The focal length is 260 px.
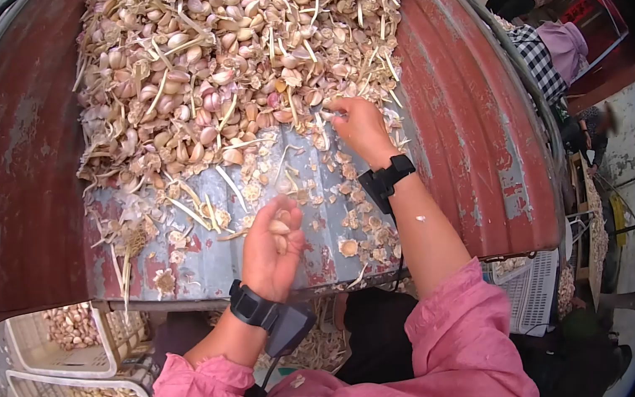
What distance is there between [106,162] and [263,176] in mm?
254

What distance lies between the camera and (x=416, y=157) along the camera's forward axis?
0.470 metres

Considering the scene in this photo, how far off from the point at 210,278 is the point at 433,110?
1.480ft

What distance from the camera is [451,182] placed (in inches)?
15.34

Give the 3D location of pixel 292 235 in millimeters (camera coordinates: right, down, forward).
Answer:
(-29, 43, 296)

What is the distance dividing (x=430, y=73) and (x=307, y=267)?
1.302ft

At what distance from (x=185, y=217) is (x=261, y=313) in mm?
178

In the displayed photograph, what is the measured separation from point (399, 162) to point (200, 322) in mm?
361

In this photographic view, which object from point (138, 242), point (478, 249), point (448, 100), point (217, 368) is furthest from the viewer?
point (448, 100)

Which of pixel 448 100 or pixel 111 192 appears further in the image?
pixel 448 100

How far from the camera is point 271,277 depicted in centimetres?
27.0

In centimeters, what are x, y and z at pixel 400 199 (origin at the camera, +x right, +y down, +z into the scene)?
(10.3, 0.1, 31.0)

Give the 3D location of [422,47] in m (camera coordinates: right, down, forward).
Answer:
(0.211, -0.288, 0.406)

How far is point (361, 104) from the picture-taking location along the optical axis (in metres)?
0.336

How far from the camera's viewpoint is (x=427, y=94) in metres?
0.421

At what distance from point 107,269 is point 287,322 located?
0.273 metres

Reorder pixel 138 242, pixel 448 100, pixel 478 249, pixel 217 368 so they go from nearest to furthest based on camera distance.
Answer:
pixel 217 368 < pixel 138 242 < pixel 478 249 < pixel 448 100

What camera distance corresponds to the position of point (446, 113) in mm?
382

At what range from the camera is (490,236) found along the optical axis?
315 mm

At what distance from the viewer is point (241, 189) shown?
36.8 cm

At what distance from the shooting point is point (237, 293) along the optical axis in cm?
25.7

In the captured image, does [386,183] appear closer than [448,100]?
Yes

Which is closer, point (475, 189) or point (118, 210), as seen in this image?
point (118, 210)
